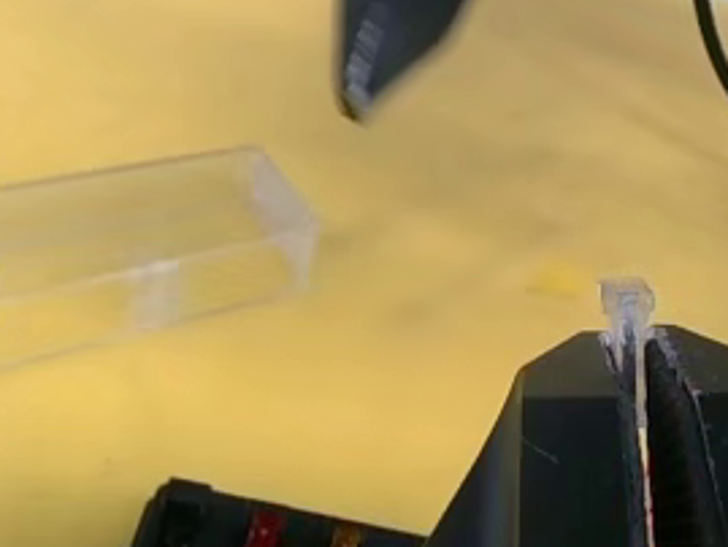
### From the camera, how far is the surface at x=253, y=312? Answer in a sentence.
Judging by eye, the surface at x=253, y=312 is 11.6 inches from the camera.

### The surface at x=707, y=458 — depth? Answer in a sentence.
The estimated depth of the surface at x=707, y=458 from the camera is 2.7 inches.

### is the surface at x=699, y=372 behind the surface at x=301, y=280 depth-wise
no

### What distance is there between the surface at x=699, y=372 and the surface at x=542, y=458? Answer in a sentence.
The Euclidean distance from the surface at x=699, y=372 to the surface at x=542, y=458 measures 0.7 inches.

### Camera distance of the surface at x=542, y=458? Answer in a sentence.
In this image, the depth of the surface at x=542, y=458 is roughly 2.7 inches.

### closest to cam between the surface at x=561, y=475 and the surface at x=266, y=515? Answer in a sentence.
Of the surface at x=266, y=515 and the surface at x=561, y=475, the one nearer the lens is the surface at x=561, y=475.

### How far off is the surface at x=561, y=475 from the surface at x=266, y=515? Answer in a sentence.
Between the surface at x=266, y=515 and the surface at x=561, y=475, the distance is 5.8 inches.

